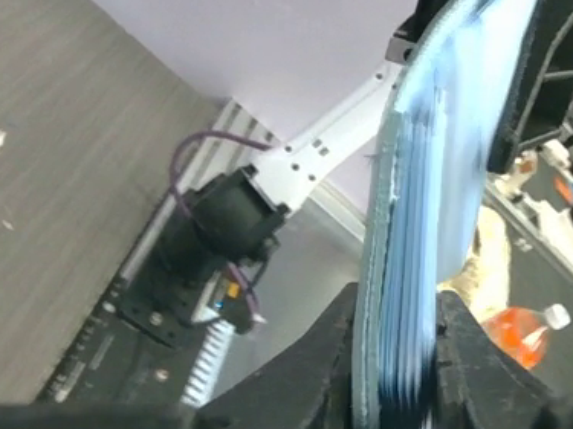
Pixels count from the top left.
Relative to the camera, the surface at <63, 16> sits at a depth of 81.4 centimetres.
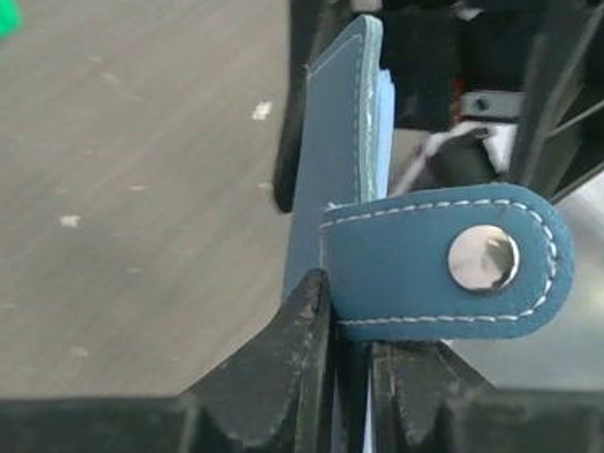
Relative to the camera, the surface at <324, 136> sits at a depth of 14.8 centimetres.
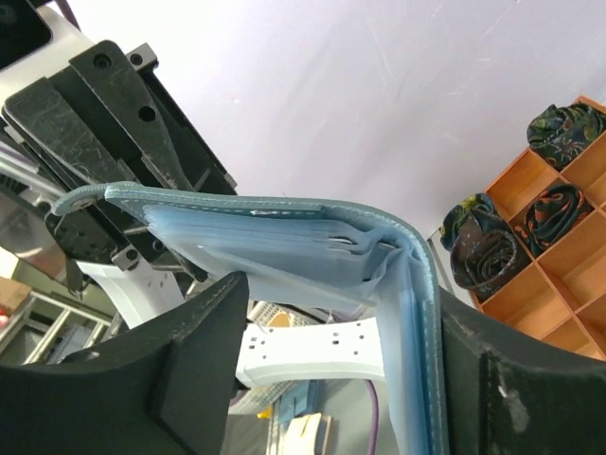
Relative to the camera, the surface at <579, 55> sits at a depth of 55.2 centimetres.
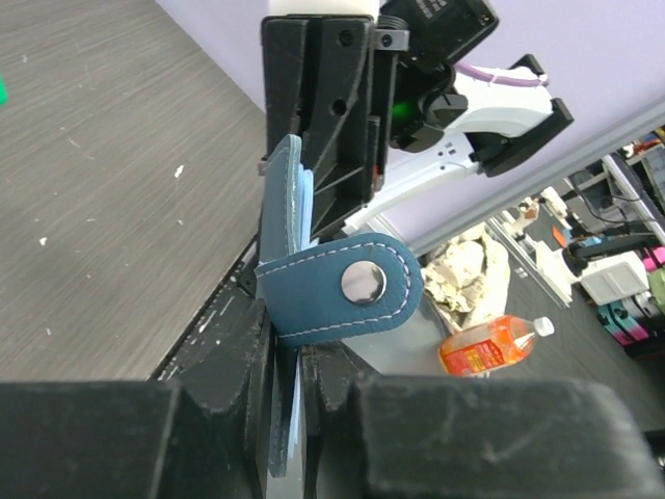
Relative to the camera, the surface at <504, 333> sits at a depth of 81.7 centimetres.
